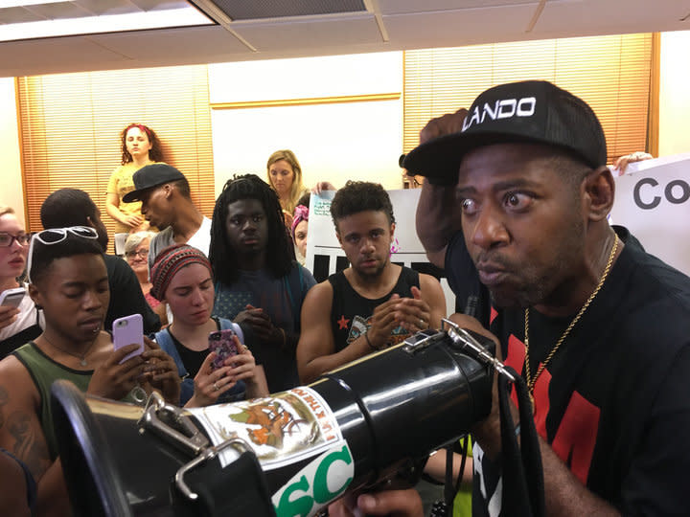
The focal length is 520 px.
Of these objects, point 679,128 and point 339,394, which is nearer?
point 339,394

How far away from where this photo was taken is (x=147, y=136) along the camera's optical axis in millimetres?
5832

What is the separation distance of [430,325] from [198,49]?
2.85 metres

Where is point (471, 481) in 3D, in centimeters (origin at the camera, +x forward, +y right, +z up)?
(157, 38, -68)

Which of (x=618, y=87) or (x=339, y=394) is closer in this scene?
(x=339, y=394)

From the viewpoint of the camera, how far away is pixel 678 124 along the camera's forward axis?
4.57 m

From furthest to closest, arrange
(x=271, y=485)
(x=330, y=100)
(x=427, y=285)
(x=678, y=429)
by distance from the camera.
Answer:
(x=330, y=100) → (x=427, y=285) → (x=678, y=429) → (x=271, y=485)

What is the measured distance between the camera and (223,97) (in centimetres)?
582

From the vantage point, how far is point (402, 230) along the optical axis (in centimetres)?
277

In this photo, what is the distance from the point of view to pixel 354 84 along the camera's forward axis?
5.60m

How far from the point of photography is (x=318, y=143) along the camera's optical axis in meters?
5.73

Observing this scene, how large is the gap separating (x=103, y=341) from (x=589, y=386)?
1.28m

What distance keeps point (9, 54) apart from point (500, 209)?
399 centimetres

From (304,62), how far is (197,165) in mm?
1670

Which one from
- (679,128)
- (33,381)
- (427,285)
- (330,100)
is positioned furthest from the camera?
(330,100)

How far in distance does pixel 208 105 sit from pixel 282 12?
316cm

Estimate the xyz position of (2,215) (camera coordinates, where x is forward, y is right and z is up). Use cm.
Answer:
(199, -132, 16)

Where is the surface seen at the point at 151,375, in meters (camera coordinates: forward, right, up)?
(1.38, -0.52, -0.32)

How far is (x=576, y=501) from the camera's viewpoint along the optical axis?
784 mm

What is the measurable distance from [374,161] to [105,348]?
14.6 ft

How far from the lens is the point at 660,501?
70 centimetres

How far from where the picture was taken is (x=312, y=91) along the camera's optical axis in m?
5.71
